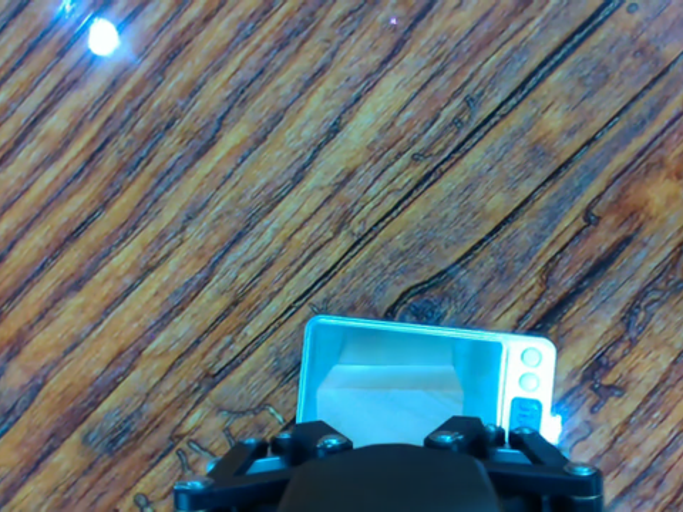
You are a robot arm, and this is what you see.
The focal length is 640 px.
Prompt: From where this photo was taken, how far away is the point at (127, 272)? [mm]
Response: I'd estimate 345 mm.

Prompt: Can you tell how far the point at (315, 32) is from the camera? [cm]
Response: Its depth is about 33.1 cm.

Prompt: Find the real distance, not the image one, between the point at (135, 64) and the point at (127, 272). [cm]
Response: Looks like 10.7 cm.

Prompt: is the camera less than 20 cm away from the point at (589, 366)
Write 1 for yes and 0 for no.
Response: 0

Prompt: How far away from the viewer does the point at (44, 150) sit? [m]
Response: About 0.349 m.

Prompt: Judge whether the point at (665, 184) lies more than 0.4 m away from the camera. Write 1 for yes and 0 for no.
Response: 0

